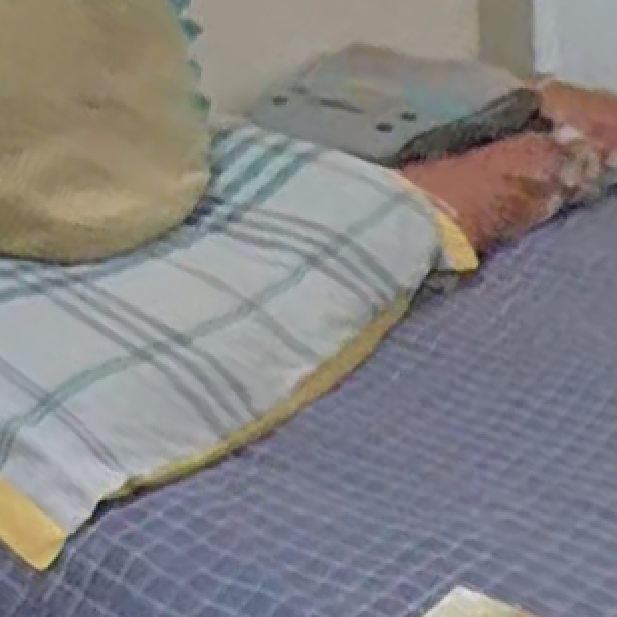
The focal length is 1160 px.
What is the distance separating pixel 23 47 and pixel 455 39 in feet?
3.569

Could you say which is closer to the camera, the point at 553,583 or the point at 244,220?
the point at 553,583

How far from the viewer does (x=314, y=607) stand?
0.746 meters

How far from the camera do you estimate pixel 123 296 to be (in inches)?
40.90

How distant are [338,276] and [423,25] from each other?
995mm

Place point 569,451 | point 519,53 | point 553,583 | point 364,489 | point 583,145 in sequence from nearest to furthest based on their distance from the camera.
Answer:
point 553,583 → point 364,489 → point 569,451 → point 583,145 → point 519,53

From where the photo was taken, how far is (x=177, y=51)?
1.386 metres

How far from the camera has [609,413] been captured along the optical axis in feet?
3.549

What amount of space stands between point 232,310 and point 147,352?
0.139 metres

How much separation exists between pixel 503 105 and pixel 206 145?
429 millimetres

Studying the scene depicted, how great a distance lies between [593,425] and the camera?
1061mm

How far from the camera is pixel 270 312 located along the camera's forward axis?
1.114 m

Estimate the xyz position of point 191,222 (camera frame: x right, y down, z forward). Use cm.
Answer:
(-12.3, -9.1, 122.9)

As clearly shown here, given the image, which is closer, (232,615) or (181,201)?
(232,615)

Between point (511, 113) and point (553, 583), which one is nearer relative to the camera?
point (553, 583)

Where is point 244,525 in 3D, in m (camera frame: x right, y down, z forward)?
(-0.046, 0.156, 0.829)

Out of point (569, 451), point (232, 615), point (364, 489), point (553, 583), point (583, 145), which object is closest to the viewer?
point (232, 615)

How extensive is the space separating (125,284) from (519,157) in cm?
67.8

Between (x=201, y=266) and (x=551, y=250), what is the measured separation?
472 millimetres

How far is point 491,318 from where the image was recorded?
1233mm

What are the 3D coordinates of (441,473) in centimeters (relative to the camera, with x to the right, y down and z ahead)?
(10.8, 13.6, 96.4)

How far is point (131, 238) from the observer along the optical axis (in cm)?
111.9

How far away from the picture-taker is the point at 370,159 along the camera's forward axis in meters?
1.417
